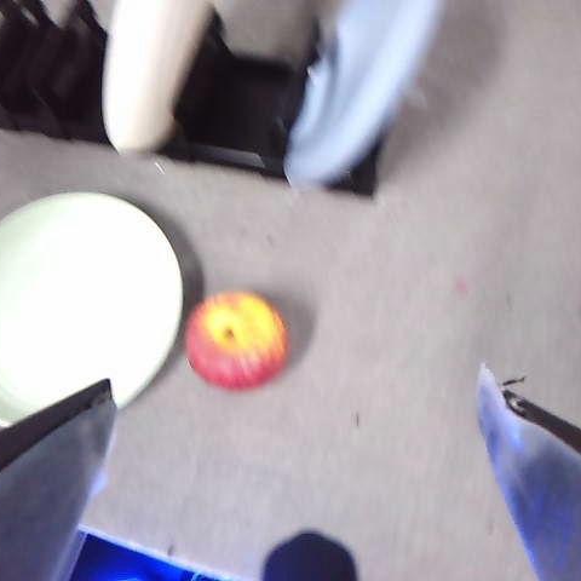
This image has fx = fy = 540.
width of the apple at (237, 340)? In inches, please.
~2.9 inches
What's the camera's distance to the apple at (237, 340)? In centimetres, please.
~37.7 centimetres
